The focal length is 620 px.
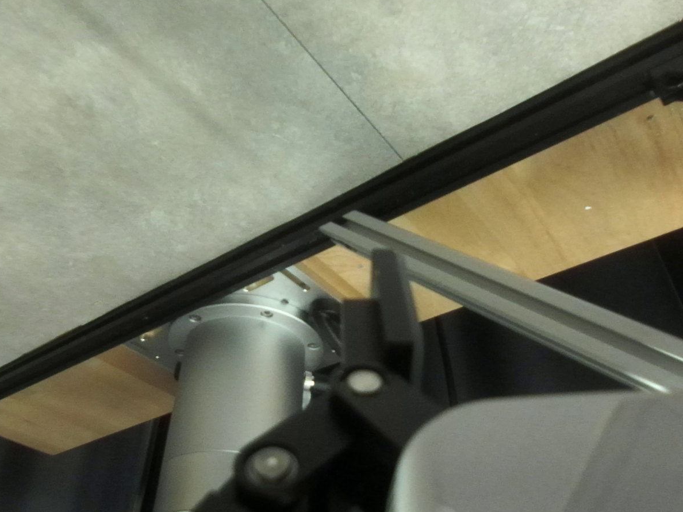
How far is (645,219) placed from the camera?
395mm

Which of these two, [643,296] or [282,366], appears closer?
[282,366]

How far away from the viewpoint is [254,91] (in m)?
0.318

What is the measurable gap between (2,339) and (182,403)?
7.61 inches

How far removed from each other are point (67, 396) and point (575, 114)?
512 millimetres

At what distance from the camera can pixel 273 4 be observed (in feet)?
0.924

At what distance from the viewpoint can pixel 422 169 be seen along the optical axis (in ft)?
1.138

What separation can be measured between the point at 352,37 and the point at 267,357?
243mm

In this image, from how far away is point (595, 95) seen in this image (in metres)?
0.306

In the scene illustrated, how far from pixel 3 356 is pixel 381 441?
0.545m

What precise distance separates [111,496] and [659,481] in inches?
33.13

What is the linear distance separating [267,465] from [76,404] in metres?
0.569

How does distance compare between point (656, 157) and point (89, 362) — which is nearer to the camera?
point (656, 157)

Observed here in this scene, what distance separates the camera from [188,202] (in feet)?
1.251

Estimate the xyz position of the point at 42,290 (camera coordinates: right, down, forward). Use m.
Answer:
(-0.225, 0.026, 0.455)

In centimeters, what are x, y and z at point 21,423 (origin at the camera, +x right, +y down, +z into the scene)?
(-34.1, 17.8, 64.0)

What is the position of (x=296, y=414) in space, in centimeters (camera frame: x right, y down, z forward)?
(-0.8, 2.8, 10.7)

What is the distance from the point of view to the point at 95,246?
41.5 cm

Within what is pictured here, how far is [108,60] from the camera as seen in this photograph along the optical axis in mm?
304

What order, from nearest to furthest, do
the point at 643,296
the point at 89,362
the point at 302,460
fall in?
the point at 302,460 → the point at 89,362 → the point at 643,296

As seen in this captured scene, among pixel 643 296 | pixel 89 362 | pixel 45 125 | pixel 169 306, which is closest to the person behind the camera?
pixel 45 125

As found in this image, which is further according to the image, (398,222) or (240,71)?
(398,222)

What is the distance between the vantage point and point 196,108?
1.073 feet
